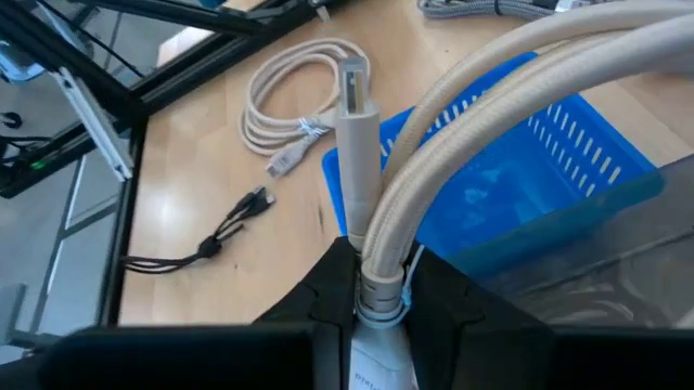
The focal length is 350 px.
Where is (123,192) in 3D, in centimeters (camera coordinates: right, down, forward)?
(-28.0, -0.1, 44.2)

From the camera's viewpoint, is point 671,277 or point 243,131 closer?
point 671,277

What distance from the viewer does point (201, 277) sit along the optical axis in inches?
12.68

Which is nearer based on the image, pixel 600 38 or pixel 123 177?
pixel 600 38

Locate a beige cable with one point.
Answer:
(455,141)

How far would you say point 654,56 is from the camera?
60 millimetres

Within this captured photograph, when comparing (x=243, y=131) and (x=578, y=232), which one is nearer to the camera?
(x=578, y=232)

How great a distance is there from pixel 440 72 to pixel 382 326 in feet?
0.93

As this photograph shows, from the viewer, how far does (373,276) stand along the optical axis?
0.09 meters

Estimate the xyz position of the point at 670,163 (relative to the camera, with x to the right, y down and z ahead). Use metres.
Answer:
(0.194, -0.018, 0.209)

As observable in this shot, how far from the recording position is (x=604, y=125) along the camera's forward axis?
0.18 m

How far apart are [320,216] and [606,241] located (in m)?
0.20

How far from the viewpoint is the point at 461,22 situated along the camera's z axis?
339 mm

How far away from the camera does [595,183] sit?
0.20 m

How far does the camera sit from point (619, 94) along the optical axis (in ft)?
0.79

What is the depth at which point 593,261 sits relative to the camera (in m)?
0.20

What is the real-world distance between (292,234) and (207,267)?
0.09 m

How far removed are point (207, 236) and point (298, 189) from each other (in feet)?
0.34
